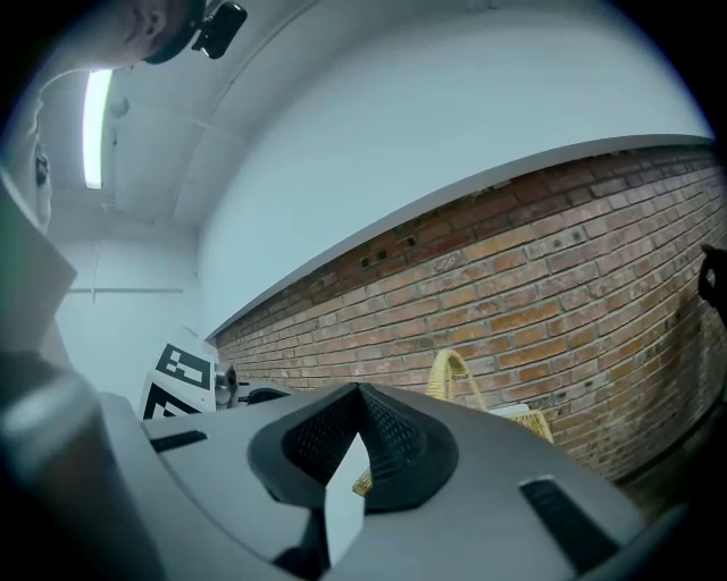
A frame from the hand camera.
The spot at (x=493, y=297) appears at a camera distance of 44.6 centimetres.
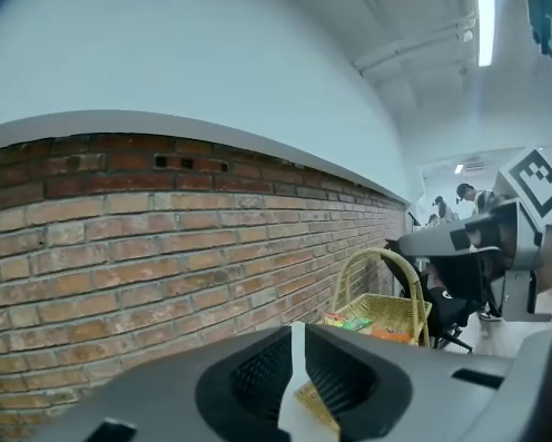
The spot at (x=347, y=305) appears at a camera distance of 30.4 centimetres.
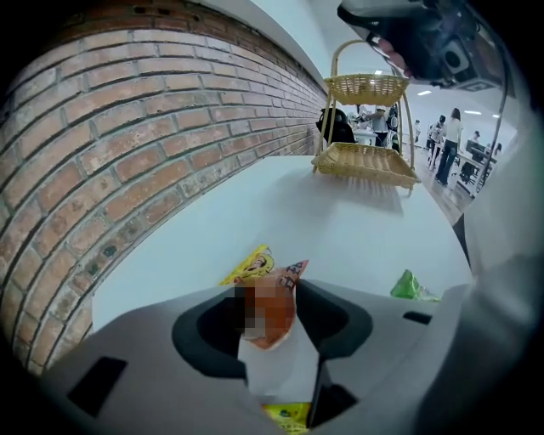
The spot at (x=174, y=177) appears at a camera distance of 27.9 centimetres.
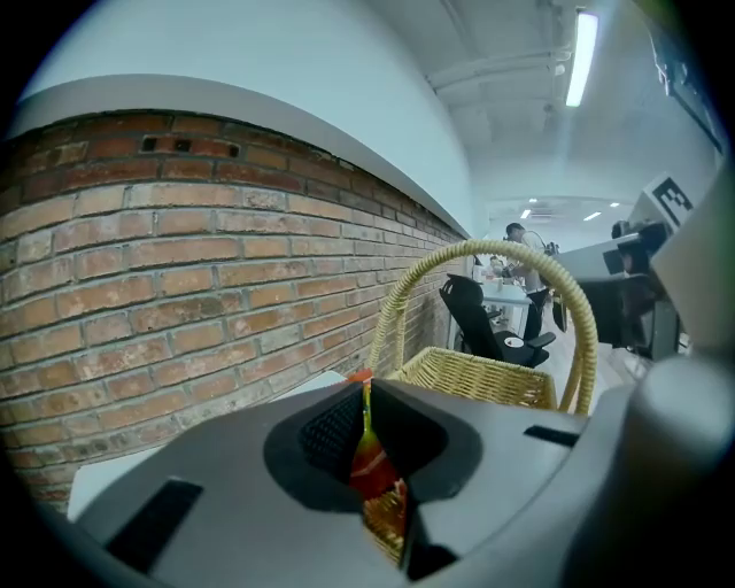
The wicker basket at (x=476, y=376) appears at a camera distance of 17.2 centimetres.
